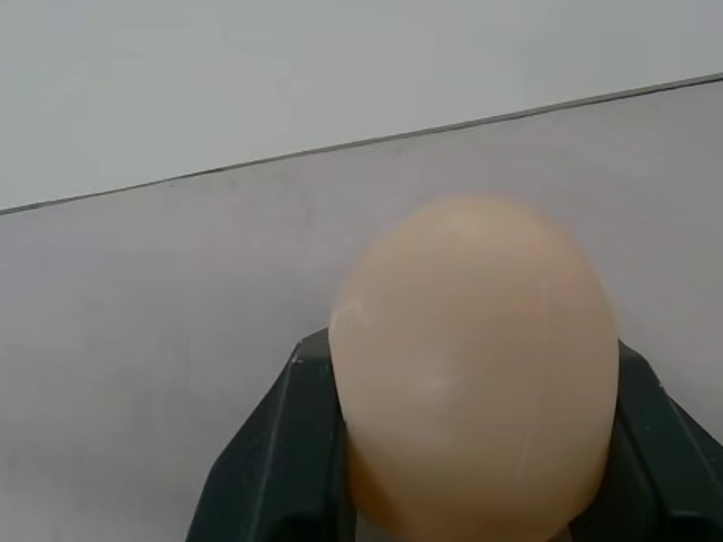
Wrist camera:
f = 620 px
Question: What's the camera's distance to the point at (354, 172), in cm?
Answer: 12.5

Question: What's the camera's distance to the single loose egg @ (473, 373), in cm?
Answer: 6.3

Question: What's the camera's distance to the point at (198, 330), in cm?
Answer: 10.8

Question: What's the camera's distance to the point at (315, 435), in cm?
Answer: 6.4

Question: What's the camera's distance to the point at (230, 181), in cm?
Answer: 12.5

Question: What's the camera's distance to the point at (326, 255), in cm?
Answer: 11.5

